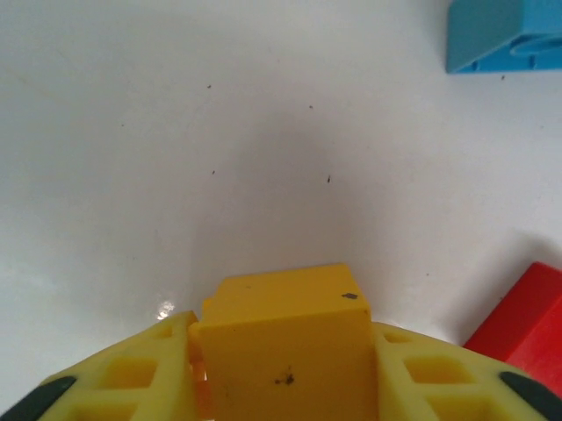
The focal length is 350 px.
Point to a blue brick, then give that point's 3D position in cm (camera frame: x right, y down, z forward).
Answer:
[505, 35], at (4.8, -3.7, 7.3)

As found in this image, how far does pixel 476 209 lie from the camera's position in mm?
104

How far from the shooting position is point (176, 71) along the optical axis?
0.327 ft

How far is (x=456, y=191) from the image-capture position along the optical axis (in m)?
0.10

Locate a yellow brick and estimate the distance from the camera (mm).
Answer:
(285, 320), 73 mm

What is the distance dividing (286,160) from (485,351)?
82 millimetres

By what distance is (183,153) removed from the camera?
0.10 meters

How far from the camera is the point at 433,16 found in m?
0.10

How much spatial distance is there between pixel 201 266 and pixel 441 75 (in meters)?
0.09

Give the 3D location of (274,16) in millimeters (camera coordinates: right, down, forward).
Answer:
(-2, -55, 98)

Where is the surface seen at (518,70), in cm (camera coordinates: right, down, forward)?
(6.7, -4.0, 9.7)

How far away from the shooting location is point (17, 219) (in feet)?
0.34

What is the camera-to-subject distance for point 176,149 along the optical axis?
10.3 cm

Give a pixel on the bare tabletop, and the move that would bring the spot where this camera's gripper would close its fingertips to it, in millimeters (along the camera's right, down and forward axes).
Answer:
[176, 132], offset (-33, -58, 8)

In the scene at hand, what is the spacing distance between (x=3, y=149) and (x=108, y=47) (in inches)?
1.74

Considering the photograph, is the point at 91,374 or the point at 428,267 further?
the point at 428,267

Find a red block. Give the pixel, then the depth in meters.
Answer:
(526,317), 0.097 meters

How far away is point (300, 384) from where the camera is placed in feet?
0.25

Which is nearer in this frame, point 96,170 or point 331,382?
point 331,382

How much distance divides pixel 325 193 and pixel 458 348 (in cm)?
5.3
